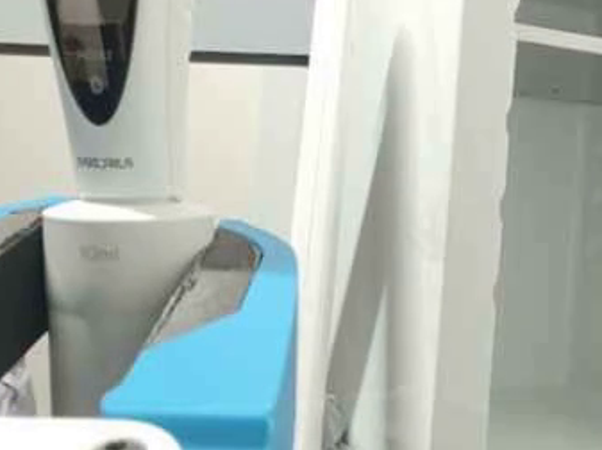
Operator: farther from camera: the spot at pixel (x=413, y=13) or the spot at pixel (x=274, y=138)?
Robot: the spot at pixel (x=274, y=138)
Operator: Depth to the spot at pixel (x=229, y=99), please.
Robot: about 122.0 centimetres
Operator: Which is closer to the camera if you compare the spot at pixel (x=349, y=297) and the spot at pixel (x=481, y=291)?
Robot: the spot at pixel (x=481, y=291)
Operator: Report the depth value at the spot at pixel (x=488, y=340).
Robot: about 39.5 centimetres
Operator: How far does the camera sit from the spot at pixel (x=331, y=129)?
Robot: about 39.2 centimetres
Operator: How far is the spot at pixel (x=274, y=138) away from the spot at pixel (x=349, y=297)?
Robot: about 21.6 centimetres
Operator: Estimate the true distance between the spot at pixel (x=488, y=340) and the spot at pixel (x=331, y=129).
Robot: about 13.4 centimetres
